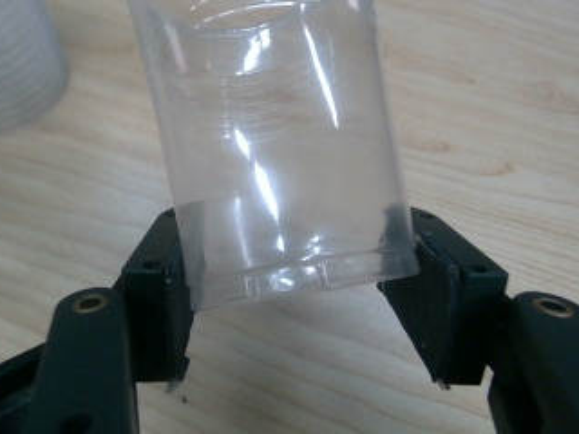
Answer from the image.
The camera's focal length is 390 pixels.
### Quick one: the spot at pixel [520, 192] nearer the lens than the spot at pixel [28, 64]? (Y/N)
N

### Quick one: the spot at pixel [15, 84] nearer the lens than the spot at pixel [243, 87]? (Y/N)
N

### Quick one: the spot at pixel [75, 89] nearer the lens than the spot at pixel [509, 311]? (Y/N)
N

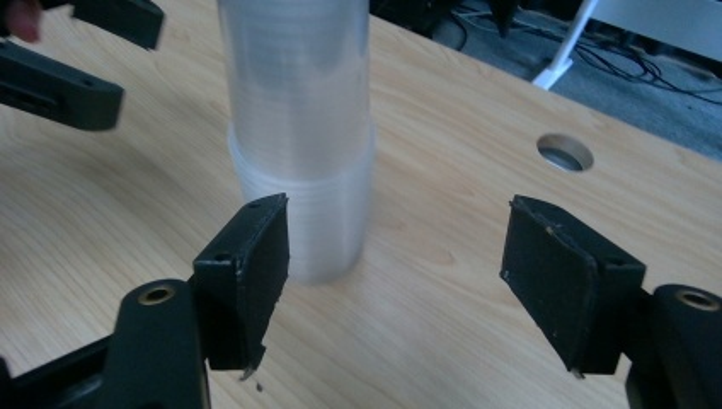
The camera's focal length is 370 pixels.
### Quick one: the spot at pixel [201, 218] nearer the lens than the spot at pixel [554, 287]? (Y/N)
N

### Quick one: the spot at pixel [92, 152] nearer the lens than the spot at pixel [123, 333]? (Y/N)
N

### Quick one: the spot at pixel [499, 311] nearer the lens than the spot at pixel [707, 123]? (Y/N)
Y

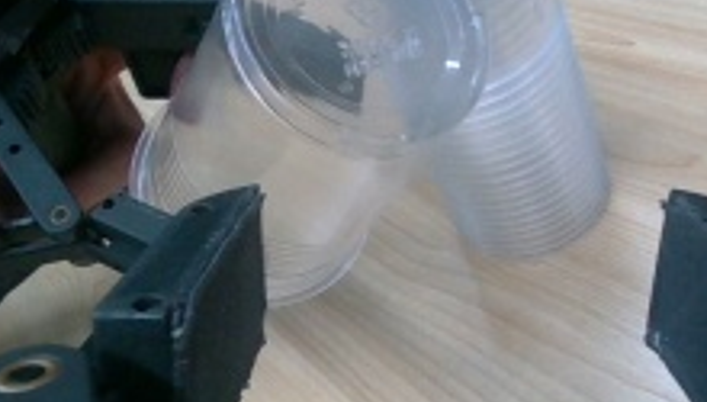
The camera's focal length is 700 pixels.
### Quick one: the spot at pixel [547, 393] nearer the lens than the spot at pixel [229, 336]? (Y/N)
N

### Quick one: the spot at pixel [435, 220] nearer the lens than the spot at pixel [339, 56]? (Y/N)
N

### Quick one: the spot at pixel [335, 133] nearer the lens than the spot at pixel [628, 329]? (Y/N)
Y

